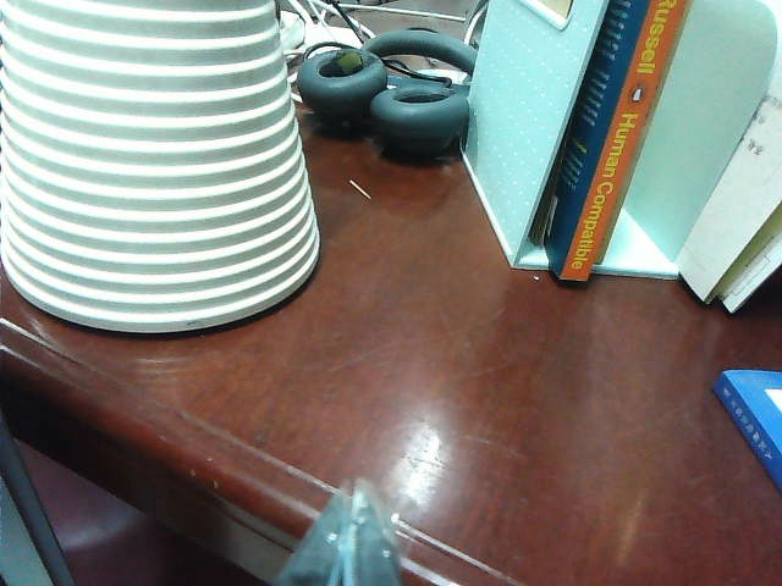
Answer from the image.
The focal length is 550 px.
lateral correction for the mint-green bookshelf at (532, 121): right
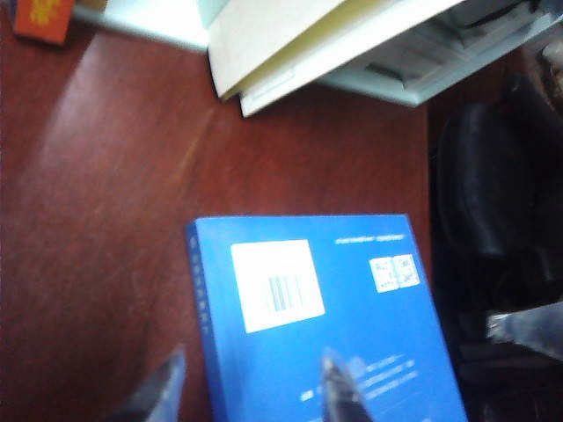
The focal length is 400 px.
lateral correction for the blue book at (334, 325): right
